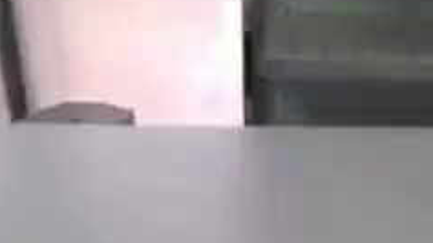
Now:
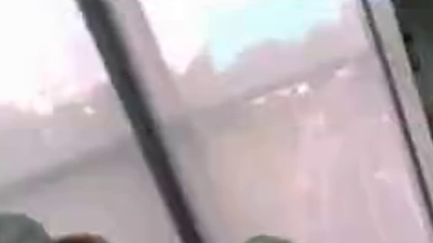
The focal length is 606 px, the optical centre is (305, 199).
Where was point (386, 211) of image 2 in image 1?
[218, 98]
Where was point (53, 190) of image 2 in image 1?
out of view
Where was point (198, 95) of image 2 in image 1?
out of view
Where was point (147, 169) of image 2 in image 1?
out of view
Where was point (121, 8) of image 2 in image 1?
out of view
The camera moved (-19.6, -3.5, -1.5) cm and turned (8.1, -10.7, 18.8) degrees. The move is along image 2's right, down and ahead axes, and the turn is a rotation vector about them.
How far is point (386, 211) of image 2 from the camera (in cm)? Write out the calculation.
Same point in image 1: (218, 98)
Lens distortion: small
Without the rotation = (218, 98) rotated by (-8.1, 10.7, -18.8) degrees = (317, 198)
Parallax in x = 317 - 386 = -69 px
Pixels from centre = 317 - 305 = 12 px
Depth = (focal length × move right - pixels from centre × move ahead) / parallax = (606 × (-19.6) - 12 × (-1.5)) / (-69) = (-11877.6 - (-18)) / (-69) = -11859.6 / (-69) = 171.9 cm
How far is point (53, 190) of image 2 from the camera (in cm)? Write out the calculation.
Same point in image 1: out of view, so can't triangulate
Depth ≈ 180.5 cm
